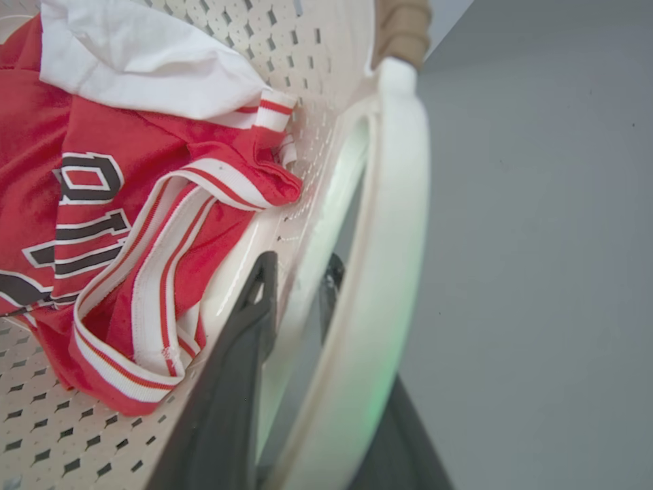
- Can you tell how far the spot at pixel (460, 145) is from the camera?
- 46.3 cm, roughly.
- Find the distance between the spot at pixel (445, 92) and the camera.
- It's 46.8 cm away.
- Distance of the spot at pixel (486, 92) relative to the spot at pixel (498, 161)?
- Around 9.9 cm, point to point.
- What depth does the camera see the spot at pixel (498, 161) at?
- I'd say 46.4 cm.
- distance camera the spot at pixel (471, 86)
- 47.2 cm or so.
